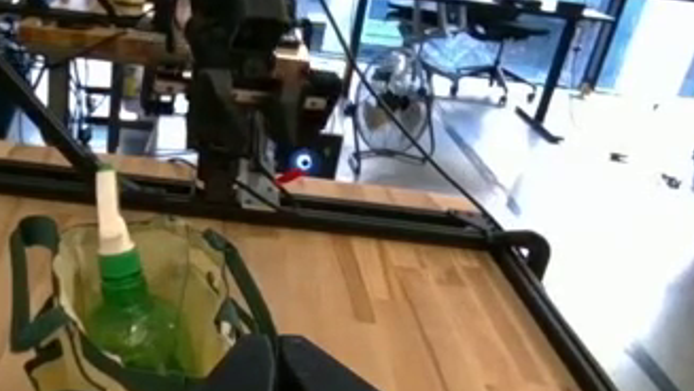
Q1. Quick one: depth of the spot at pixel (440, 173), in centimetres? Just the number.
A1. 338.5

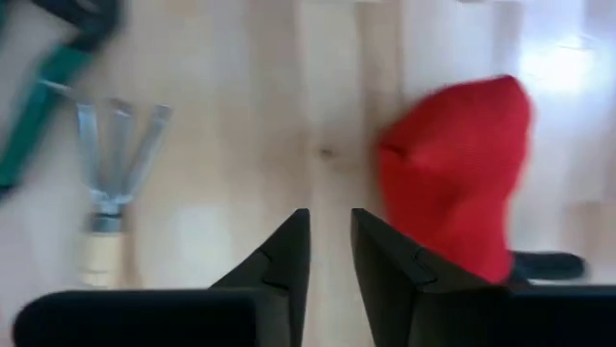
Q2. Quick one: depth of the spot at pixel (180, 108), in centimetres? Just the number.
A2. 14.8

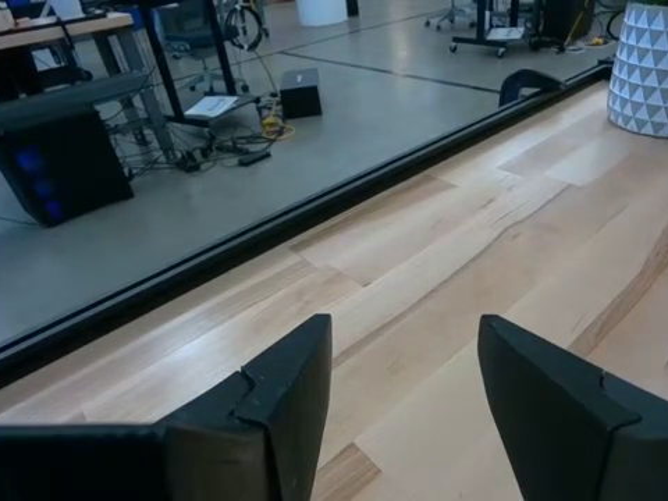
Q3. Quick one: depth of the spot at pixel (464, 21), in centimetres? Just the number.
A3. 502.7

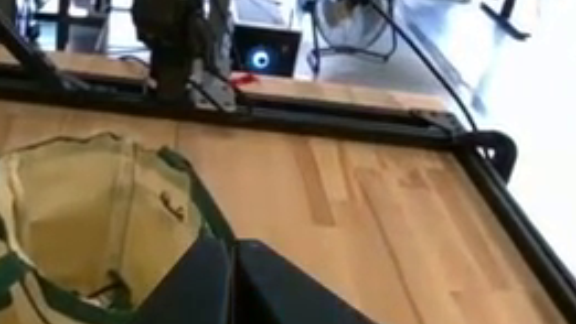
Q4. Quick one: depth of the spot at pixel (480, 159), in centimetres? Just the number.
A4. 89.2

